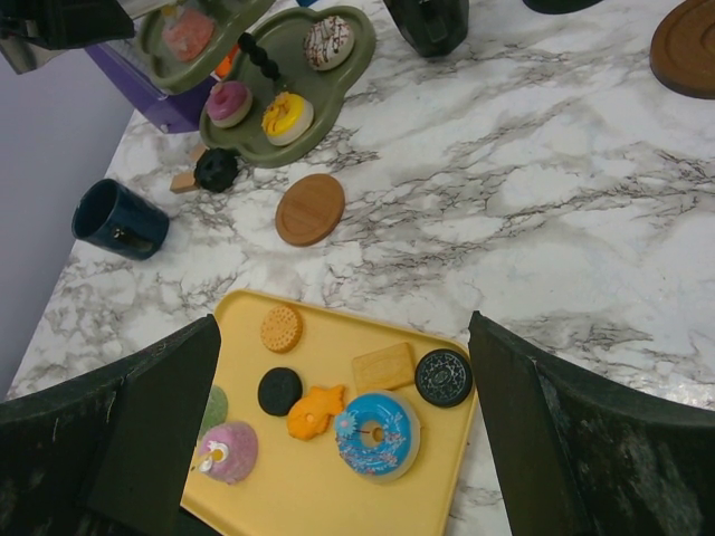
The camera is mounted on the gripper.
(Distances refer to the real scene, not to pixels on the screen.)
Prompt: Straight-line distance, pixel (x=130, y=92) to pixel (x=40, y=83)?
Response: Roughly 20.4 cm.

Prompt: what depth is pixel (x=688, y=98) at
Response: Roughly 35.4 cm.

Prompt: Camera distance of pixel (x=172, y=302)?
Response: Roughly 55.5 cm.

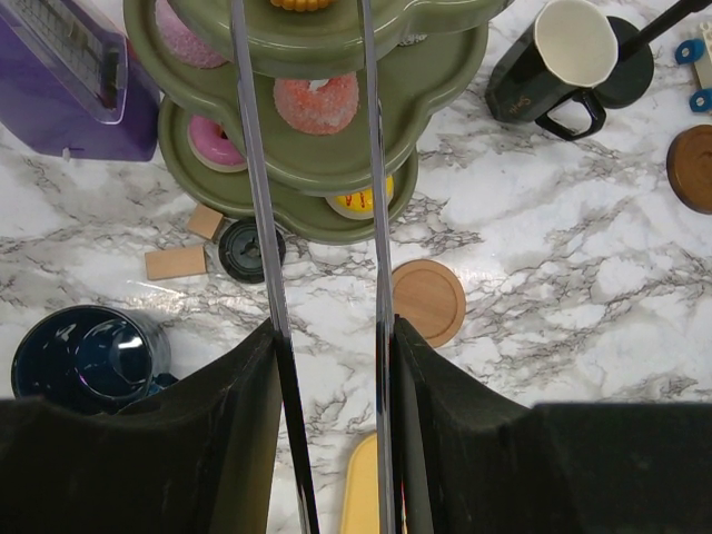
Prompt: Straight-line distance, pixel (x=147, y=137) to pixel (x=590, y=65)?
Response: Roughly 40.0 cm.

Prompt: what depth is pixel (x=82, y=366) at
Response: Roughly 36.1 cm.

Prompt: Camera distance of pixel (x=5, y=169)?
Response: Roughly 38.0 cm.

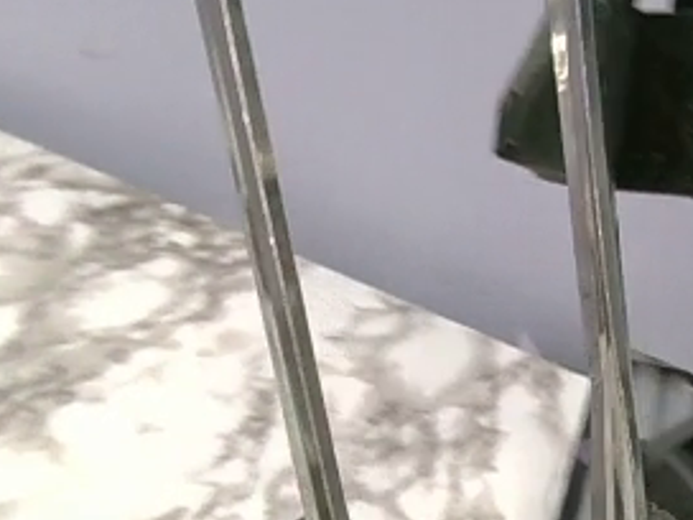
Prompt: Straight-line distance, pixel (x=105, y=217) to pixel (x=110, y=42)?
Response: Roughly 14.5 cm.

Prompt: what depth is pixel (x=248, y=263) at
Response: Roughly 81.0 cm.

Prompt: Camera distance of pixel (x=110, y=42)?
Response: Roughly 85.9 cm.

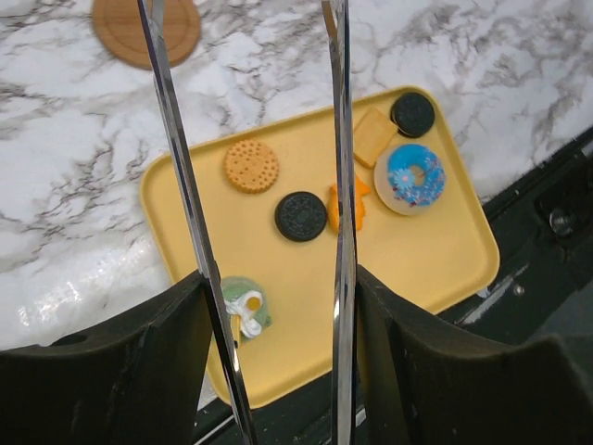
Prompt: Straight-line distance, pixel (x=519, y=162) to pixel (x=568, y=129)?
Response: Roughly 9.5 cm.

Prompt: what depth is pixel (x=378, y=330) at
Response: Roughly 9.4 cm.

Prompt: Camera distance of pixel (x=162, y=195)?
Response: Roughly 30.3 cm.

